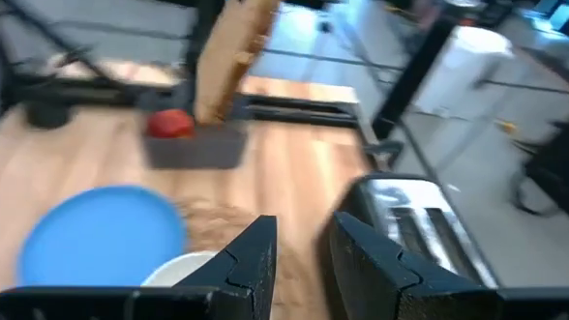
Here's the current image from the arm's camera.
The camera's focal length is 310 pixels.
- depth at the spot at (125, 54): 2269 mm
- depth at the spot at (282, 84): 854 mm
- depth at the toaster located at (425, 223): 374 mm
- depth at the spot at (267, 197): 577 mm
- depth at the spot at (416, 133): 2384 mm
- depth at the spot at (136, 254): 426 mm
